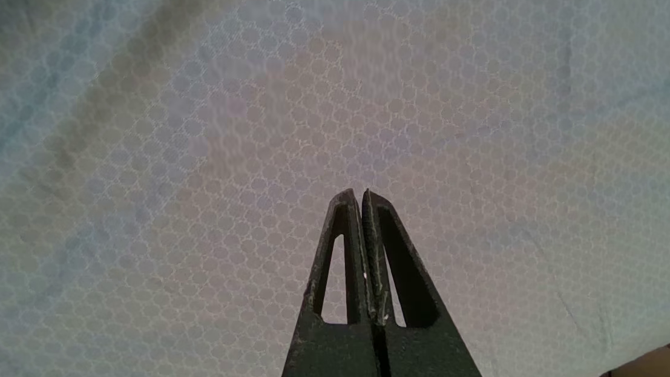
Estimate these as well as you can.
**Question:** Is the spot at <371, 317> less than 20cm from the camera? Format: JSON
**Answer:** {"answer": true}

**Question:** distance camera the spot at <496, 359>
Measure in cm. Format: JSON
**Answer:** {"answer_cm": 23.5}

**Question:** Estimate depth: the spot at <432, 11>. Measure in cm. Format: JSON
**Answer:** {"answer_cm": 17.4}

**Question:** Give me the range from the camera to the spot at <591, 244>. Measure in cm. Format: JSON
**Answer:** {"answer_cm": 22.6}

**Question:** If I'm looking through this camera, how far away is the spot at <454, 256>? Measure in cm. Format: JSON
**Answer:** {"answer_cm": 20.7}

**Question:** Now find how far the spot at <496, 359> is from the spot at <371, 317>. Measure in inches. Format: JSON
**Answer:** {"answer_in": 7.5}

